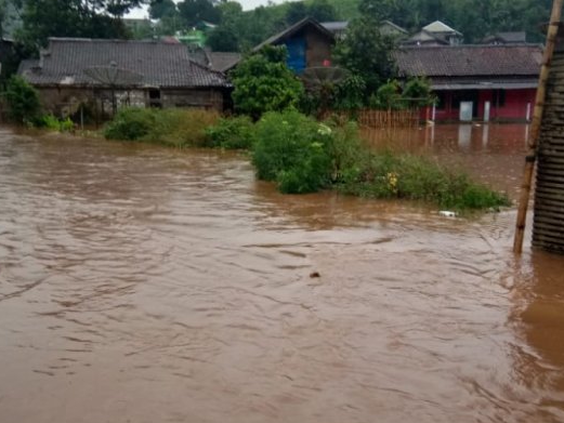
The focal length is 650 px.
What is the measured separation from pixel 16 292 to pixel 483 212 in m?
6.90

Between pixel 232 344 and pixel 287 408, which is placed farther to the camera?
pixel 232 344

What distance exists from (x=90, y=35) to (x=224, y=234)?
120 ft

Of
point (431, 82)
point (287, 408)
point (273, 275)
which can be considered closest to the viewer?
point (287, 408)

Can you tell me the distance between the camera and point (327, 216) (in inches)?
376

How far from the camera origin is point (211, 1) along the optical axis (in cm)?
6830

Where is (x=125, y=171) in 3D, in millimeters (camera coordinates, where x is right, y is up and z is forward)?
(-3577, 914, 14764)

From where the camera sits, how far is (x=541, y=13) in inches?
2210

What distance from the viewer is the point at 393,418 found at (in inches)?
145

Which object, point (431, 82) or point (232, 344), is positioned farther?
point (431, 82)

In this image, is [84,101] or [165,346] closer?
[165,346]

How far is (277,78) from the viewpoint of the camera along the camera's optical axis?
80.8 feet

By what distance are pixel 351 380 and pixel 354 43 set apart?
28.8m

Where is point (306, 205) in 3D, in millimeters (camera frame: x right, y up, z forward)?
(403, 106, 10499)

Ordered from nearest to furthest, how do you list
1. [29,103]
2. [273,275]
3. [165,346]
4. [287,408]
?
[287,408]
[165,346]
[273,275]
[29,103]

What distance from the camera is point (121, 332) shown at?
4.86 metres

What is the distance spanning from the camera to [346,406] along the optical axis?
379 cm

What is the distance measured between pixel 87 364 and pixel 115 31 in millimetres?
40959

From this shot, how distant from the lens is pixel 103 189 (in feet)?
39.3

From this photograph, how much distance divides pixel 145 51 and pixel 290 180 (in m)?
23.9

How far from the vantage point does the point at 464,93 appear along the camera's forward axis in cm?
3755

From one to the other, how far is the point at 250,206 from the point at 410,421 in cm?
699

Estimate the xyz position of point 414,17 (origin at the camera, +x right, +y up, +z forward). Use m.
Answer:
(12.45, 18.26, 60.81)
